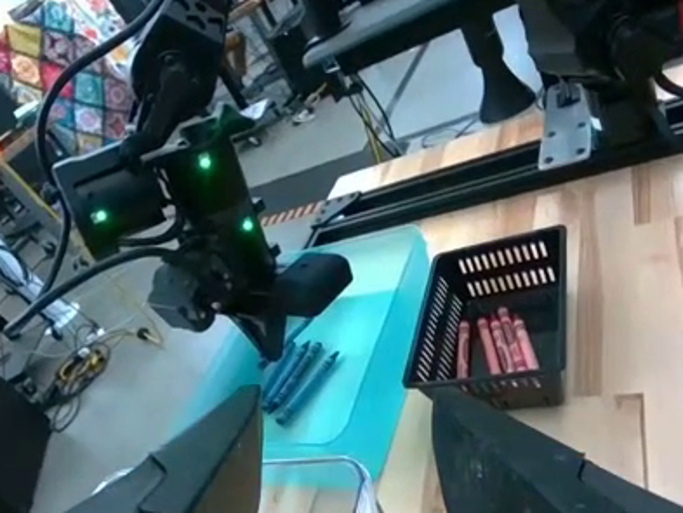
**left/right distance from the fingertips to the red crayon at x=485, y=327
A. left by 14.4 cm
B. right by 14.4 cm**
B

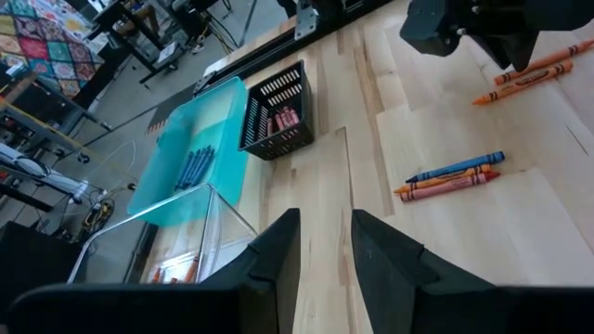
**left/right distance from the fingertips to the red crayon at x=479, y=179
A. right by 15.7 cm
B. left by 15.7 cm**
A

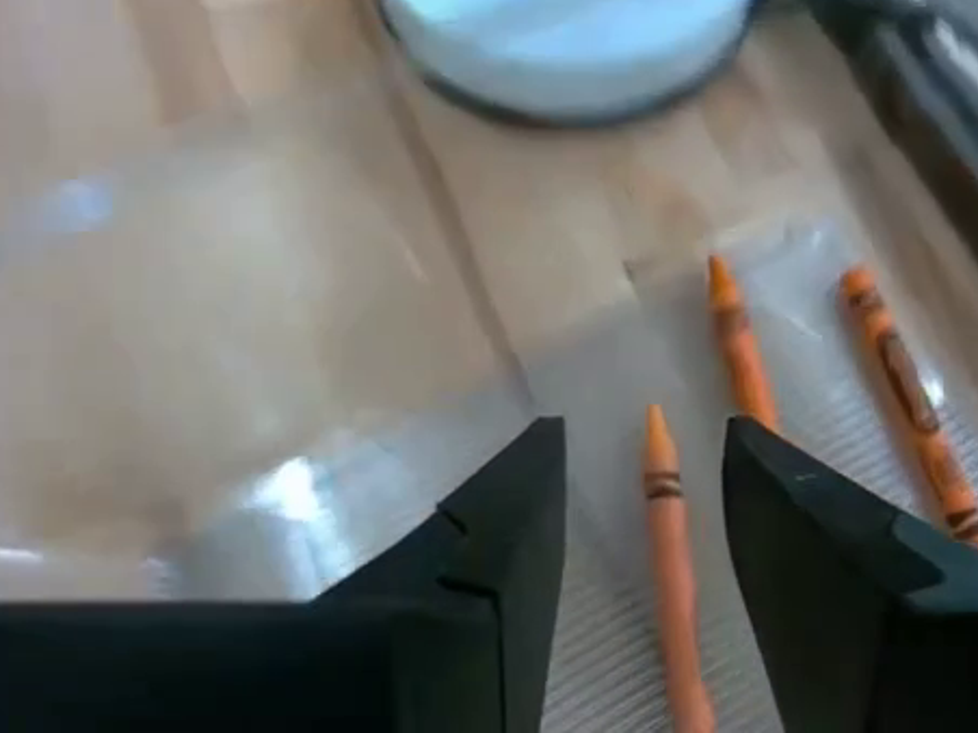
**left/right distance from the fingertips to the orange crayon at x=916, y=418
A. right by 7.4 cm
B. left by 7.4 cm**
A

